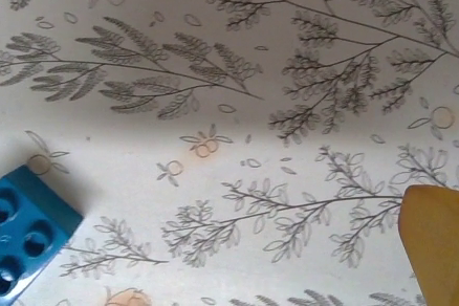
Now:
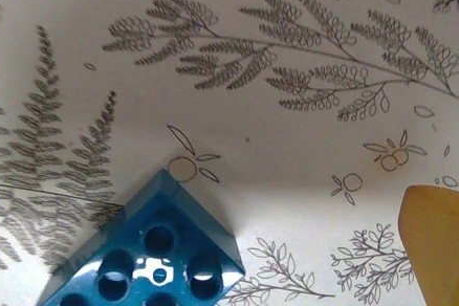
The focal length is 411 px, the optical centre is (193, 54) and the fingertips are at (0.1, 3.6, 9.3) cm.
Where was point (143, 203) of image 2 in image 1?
out of view
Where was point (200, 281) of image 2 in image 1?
[35, 244]
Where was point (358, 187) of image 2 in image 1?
[179, 171]
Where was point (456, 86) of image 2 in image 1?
[250, 87]
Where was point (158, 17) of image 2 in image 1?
[15, 49]
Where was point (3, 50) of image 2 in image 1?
out of view
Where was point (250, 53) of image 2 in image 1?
[86, 72]
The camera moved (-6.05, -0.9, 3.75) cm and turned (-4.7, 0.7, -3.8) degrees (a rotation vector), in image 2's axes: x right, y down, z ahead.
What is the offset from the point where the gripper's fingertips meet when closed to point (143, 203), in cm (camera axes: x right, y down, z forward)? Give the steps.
In image 1: out of view, so can't triangulate
Estimated depth ≈ 10.6 cm
Right of the camera = (x - centre x) * depth / focal length = (143 - 193) * 10.6 / 411 = -1.3 cm
Down from the camera = (y - centre y) * depth / focal length = (203 - 54) * 10.6 / 411 = 3.8 cm
From the fingertips = (right, down, depth) - fingertips = (-1.3, 3.8, 10.6) - (0.1, 3.6, 9.3) = (-1.4, 0.2, 1.3) cm
Would closing now pinch that exact spot? maybe
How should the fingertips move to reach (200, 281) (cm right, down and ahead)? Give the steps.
In image 1: (35, 244)
Lens distortion: small
With the camera's turn undone = (35, 244) rotated by (4.7, -0.7, 3.8) degrees = (24, 195)
Shift in x = 24 - 200 = -176 px
Pixels from centre = 24 - 193 = -169 px
Depth = (focal length * move right - pixels from centre * move ahead) / shift = (411 * (-6.05) - (-169) * 3.75) / (-176) = (-2486.55 - (-633.75)) / (-176) = -1852.8 / (-176) = 10.5 cm
Right of the camera = (x - centre x) * depth / focal length = (200 - 193) * 10.5 / 411 = 0.2 cm
Down from the camera = (y - centre y) * depth / focal length = (281 - 54) * 10.5 / 411 = 5.8 cm
From the fingertips = (right, down, depth) - fingertips = (0.2, 5.8, 10.5) - (0.1, 3.6, 9.3) = (0.1, 2.2, 1.2) cm
Would closing now pinch that exact spot? no
